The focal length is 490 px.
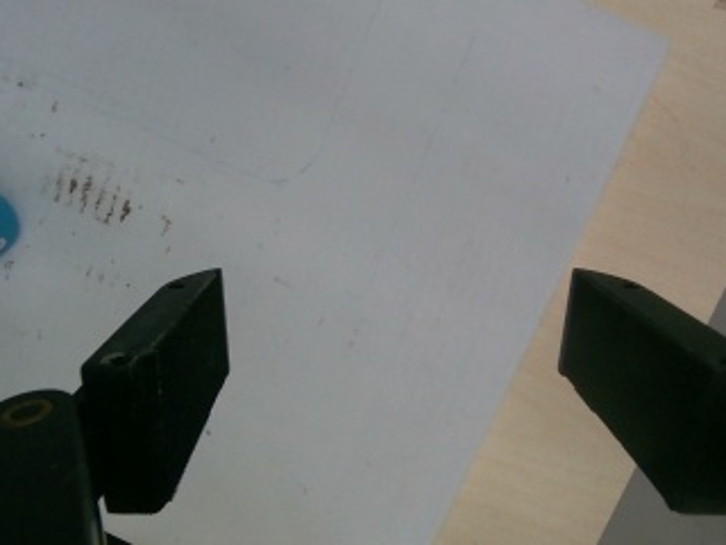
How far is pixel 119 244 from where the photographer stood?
0.37 meters

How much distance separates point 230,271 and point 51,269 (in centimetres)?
14.1

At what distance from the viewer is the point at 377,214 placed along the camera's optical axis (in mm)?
357

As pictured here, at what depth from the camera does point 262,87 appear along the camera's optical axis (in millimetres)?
355

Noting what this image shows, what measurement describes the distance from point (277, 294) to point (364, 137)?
13.0cm

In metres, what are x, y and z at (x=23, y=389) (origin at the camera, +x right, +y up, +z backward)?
(-0.265, -0.091, -0.375)

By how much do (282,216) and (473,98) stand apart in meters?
0.16

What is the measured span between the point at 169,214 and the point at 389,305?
0.18m

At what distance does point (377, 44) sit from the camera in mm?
351

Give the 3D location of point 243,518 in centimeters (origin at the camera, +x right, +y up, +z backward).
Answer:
(-9.1, -18.8, -37.4)

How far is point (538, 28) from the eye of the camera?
1.137ft

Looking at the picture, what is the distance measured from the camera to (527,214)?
1.158 ft

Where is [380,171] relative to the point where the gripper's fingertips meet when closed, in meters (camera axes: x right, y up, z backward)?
(0.007, 0.079, -0.242)

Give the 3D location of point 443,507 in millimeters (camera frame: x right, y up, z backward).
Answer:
(60, -174, -367)

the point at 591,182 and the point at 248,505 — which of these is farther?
the point at 248,505

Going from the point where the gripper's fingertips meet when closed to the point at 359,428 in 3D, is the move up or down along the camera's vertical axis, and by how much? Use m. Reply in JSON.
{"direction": "down", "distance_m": 0.109}

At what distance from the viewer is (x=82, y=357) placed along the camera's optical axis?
37.2 centimetres

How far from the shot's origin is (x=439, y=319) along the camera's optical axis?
35.9 centimetres

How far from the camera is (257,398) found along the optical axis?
1.207 feet

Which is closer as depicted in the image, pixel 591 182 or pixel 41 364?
pixel 591 182

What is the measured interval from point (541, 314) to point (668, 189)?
0.441ft

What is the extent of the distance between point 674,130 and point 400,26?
21.5cm

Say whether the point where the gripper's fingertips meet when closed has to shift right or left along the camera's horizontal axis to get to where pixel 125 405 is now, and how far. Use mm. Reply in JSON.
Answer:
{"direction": "left", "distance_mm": 37}

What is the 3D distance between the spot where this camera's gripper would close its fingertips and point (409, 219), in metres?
0.25
